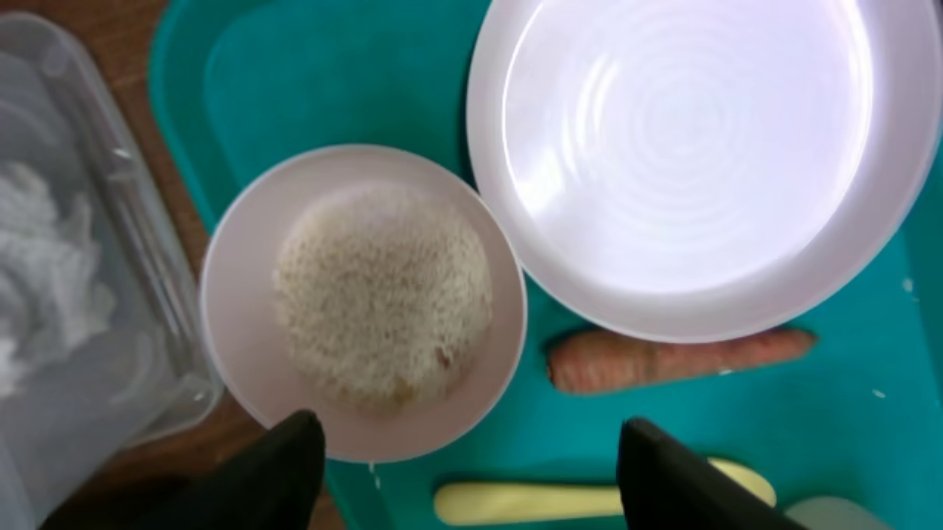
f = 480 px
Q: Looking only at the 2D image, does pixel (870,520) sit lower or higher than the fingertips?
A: lower
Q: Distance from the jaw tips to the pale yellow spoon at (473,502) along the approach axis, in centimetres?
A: 8.5 cm
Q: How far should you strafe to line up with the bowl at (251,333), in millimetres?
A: left: 86 mm
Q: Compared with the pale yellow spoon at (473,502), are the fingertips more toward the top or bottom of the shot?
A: top
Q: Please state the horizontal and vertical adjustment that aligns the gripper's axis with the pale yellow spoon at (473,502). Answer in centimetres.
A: right: 0.1 cm, then down: 13.0 cm
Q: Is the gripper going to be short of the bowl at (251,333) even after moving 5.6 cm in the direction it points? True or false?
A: true
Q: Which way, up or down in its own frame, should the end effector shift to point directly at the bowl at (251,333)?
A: down
